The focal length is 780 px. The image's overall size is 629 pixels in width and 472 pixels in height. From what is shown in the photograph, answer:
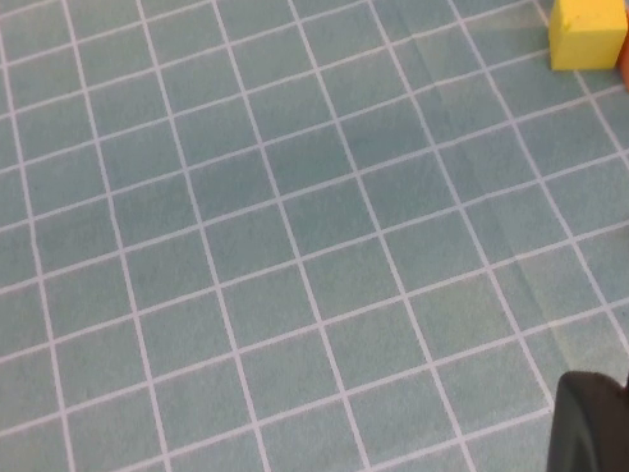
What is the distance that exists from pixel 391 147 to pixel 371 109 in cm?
3.1

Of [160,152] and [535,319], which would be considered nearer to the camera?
[535,319]

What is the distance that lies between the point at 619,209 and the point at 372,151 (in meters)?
0.145

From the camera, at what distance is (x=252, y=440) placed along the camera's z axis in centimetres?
40.9

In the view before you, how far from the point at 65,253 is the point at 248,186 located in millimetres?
117

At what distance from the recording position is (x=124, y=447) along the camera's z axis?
41.6cm

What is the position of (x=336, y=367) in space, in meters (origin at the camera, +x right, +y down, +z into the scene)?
(0.012, 0.071, 0.421)

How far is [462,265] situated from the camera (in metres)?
0.436

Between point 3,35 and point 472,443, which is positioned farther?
point 3,35

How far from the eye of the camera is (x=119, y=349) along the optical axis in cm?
44.1

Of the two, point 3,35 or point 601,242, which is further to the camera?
point 3,35

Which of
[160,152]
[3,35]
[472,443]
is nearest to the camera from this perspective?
[472,443]

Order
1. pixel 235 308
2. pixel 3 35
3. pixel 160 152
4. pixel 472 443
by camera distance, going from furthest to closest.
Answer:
pixel 3 35
pixel 160 152
pixel 235 308
pixel 472 443

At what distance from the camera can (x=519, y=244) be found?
43.6 centimetres

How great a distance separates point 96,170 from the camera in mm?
495

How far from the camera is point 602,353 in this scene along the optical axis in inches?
15.98

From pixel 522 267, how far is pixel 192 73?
24.9 cm

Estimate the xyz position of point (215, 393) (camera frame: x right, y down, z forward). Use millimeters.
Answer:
(-54, 85, 423)

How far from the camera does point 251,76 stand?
0.512m

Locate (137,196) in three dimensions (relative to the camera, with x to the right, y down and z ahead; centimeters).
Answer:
(-11.0, -2.5, 48.3)

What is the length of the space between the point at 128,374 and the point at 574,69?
318mm

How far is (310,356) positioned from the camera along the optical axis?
1.396 feet

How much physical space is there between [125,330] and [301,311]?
0.331 feet
